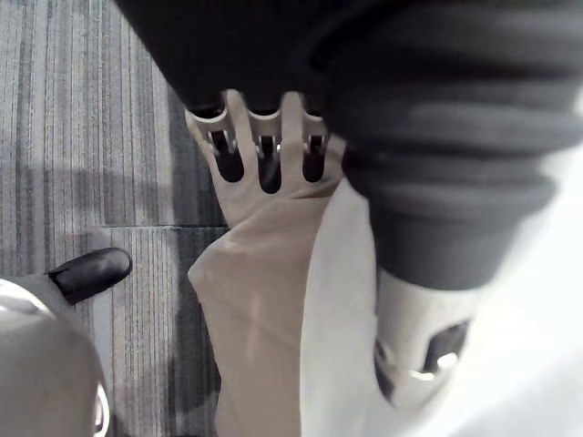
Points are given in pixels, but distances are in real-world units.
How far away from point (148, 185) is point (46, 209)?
0.189m

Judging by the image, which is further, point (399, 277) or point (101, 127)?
point (101, 127)

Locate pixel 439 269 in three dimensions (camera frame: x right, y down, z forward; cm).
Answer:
(2.9, 0.9, 5.8)

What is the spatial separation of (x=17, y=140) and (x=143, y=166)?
230 millimetres

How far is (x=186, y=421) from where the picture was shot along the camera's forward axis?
568 mm

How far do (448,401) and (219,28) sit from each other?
6.49 inches

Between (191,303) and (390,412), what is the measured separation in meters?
0.560

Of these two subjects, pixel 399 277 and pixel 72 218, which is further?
pixel 72 218

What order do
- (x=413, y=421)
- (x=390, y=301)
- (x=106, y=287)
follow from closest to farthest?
1. (x=390, y=301)
2. (x=413, y=421)
3. (x=106, y=287)

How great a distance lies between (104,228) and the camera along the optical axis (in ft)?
1.783

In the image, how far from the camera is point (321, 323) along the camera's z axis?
0.117 metres

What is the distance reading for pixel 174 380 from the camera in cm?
56.8

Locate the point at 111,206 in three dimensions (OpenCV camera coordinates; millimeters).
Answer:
(-378, -37, 546)

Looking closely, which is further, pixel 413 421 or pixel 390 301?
pixel 413 421

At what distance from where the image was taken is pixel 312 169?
0.155 m

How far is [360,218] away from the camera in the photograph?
112 millimetres

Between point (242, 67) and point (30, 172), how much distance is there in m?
0.678

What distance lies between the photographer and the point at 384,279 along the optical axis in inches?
2.68

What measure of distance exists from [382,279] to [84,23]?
2.564 ft

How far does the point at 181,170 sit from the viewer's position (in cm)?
59.0

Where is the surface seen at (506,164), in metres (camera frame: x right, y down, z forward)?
(0.038, -0.011, 0.051)

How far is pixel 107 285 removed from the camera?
519mm

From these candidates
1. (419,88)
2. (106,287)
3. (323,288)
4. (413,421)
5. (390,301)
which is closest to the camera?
(419,88)
